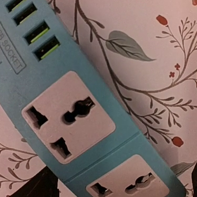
alignment offset from the gripper's centerline to the teal power strip located at x=59, y=98 (centimeters) ... 2.9 to the left and 4.9 up
the teal power strip located at x=59, y=98 depth estimate (centimeters) ... 7.5
